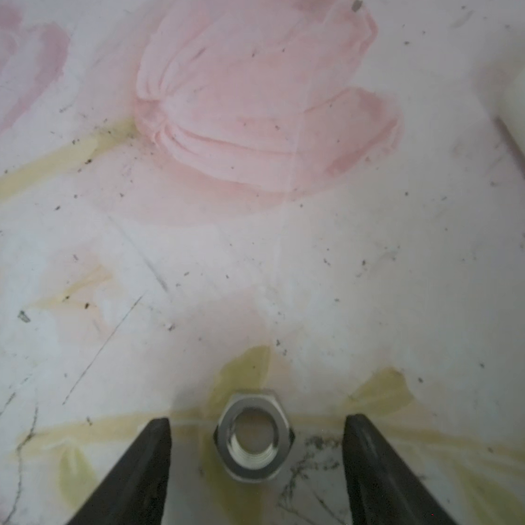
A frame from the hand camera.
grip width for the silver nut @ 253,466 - 2.2 cm
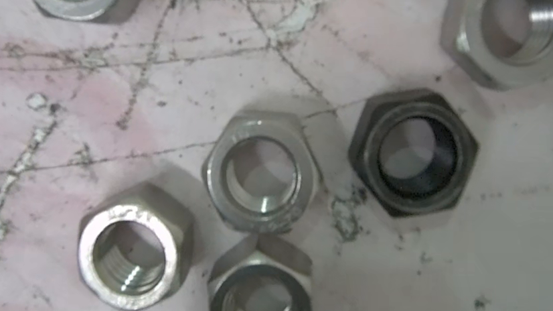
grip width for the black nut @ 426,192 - 2.3 cm
